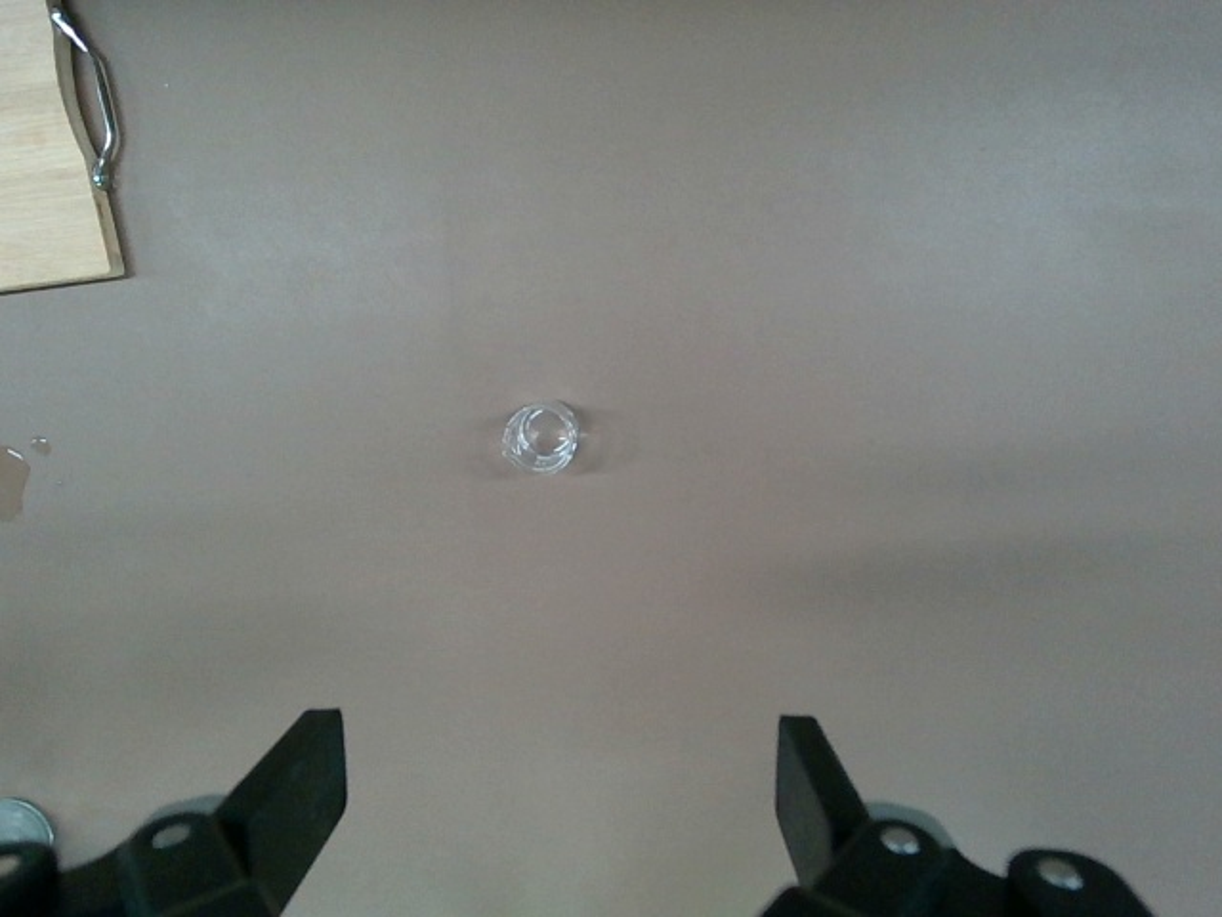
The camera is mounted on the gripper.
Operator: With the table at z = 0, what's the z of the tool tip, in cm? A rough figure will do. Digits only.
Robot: 40
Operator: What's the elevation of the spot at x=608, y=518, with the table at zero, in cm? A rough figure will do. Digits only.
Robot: 0
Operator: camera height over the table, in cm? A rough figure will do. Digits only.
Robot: 55
